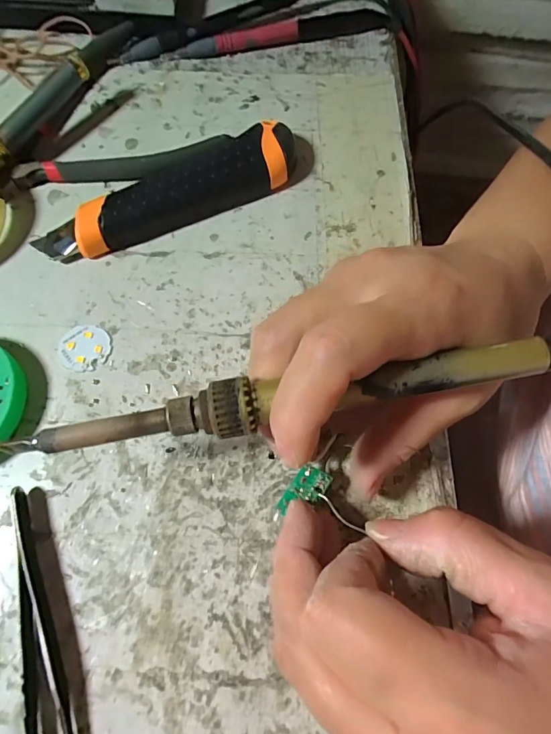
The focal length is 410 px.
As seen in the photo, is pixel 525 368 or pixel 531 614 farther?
pixel 525 368

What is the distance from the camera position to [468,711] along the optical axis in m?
0.09

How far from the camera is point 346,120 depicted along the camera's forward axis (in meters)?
0.26

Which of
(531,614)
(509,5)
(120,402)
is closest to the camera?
(531,614)

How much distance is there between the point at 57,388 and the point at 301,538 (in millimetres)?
133

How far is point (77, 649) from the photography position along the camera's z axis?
0.16 metres

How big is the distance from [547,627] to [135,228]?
23.1 cm

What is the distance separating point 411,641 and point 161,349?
15.7cm

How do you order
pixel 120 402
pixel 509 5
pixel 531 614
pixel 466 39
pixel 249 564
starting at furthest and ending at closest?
1. pixel 466 39
2. pixel 509 5
3. pixel 120 402
4. pixel 249 564
5. pixel 531 614

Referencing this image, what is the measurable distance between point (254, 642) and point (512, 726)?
0.322 ft

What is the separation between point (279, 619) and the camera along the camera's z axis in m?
0.12

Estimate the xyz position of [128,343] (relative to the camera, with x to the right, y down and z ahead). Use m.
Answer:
(-0.073, -0.012, 0.204)

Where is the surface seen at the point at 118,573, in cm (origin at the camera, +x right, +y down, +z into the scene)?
(-6.4, 8.4, 16.7)

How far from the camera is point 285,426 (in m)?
0.12

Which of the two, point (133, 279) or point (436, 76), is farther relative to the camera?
point (436, 76)

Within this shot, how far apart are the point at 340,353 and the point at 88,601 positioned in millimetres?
142

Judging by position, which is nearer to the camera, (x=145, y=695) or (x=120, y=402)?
(x=145, y=695)

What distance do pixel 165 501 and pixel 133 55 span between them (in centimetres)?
28.7

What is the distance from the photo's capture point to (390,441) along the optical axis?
0.16 meters

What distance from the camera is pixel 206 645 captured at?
159 mm

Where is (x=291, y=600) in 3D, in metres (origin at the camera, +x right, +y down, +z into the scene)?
(0.005, 0.071, 0.126)

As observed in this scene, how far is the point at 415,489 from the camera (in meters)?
0.18

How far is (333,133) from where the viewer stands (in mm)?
257
